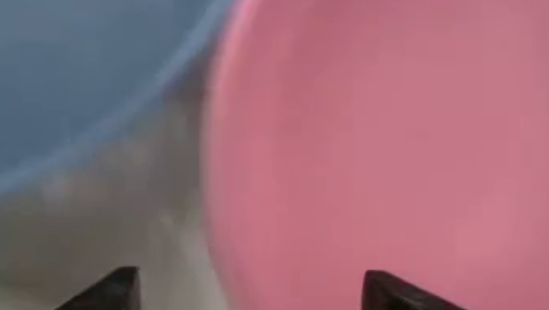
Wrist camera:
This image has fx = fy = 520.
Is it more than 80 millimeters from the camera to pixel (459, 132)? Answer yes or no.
yes
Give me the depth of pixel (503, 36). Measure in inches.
Roughly 6.7 inches.
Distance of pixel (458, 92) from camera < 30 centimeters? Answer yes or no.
yes
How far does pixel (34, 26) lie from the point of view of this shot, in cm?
Somewhere near 14.4 centimeters.
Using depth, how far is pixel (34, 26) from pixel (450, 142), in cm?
Around 13.2 centimeters.
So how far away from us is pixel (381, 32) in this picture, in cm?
That's 16.3 centimeters.
